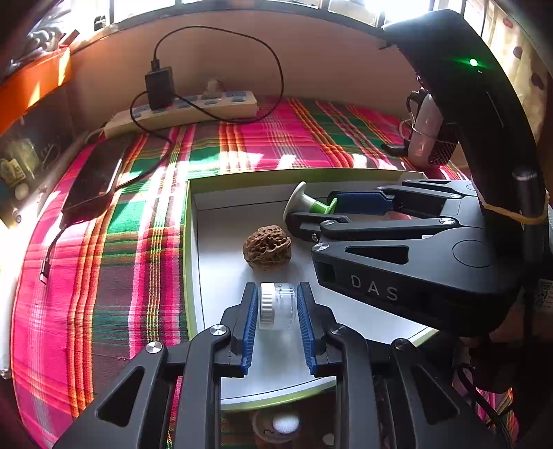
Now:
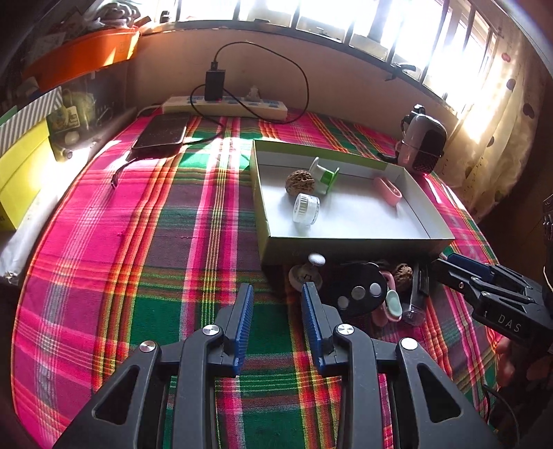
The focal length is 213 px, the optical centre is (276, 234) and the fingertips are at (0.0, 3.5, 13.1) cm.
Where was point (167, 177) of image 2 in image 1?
[96, 254]
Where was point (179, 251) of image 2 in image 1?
[119, 377]
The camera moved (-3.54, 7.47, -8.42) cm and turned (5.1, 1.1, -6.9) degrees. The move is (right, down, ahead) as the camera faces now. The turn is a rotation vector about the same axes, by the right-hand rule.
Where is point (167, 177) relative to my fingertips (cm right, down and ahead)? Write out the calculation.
In image 1: (96, 254)
Lens distortion: too large to triangulate
Depth by eye ≈ 21.3 cm
Right of the camera ≈ -12.3 cm
Down from the camera ≈ -6.5 cm
From the fingertips = (right, down, depth) - fingertips = (-12.3, -6.5, 21.3) - (0.0, 3.5, 13.1) = (-12.3, -10.0, 8.2) cm
Between the fingers? no
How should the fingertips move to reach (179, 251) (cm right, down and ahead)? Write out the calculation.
In image 1: (119, 377)
Lens distortion: too large to triangulate
Depth by eye ≈ 15.9 cm
Right of the camera ≈ -7.9 cm
Down from the camera ≈ 1.3 cm
From the fingertips = (right, down, depth) - fingertips = (-7.9, 1.3, 15.9) - (0.0, 3.5, 13.1) = (-7.9, -2.2, 2.8) cm
Between the fingers? no
